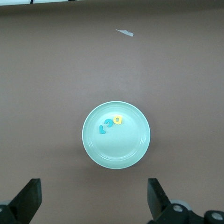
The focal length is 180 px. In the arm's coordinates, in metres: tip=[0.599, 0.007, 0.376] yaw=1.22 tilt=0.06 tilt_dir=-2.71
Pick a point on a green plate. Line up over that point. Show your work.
Green plate: pixel (130, 150)
Where the gripper would land: (108, 128)
Offset right in the picture ≈ 0.066 m
Offset up in the picture ≈ -0.064 m
Picture right, in the arm's axes = (cos(yaw), sin(yaw)) = (cos(1.22), sin(1.22)) = (0.344, 0.939)
Picture up, in the arm's axes = (-sin(yaw), cos(yaw)) = (-0.939, 0.344)
Move = offset right * picture right + offset up * picture up = 0.066 * (0.344, 0.939) + (-0.064) * (-0.939, 0.344) = (0.083, 0.040) m
New position = tip + move = (0.599, 0.007) + (0.083, 0.040) = (0.682, 0.047) m
Length of the move = sqrt(0.083^2 + 0.040^2) = 0.092 m
Already lined up (within 0.02 m)? 0.092 >= 0.02, so no
